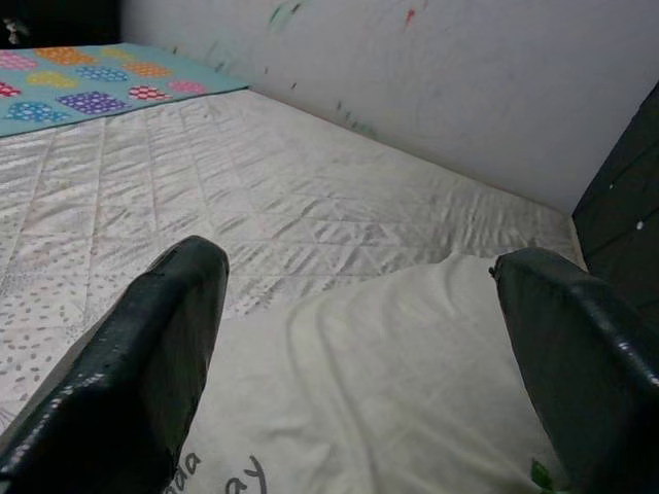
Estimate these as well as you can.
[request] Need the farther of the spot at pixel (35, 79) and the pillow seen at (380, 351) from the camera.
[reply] the spot at pixel (35, 79)
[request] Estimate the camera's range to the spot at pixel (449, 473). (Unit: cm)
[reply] 32.0 cm
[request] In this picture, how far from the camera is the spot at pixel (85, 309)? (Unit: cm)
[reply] 52.8 cm
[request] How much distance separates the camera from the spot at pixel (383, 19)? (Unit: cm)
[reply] 126.4 cm
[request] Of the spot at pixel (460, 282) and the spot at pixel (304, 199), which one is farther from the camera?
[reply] the spot at pixel (304, 199)
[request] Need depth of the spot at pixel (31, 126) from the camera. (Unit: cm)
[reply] 89.6 cm
